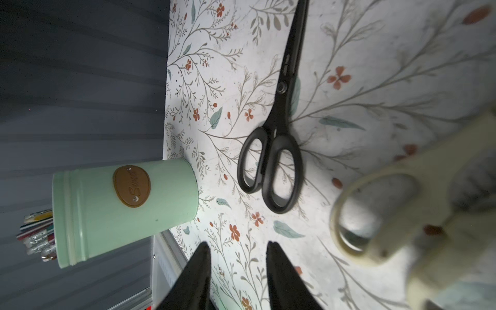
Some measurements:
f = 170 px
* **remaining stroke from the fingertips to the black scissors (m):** 0.081
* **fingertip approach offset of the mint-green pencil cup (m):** 0.089
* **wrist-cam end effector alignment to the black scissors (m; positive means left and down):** -0.029, -0.030
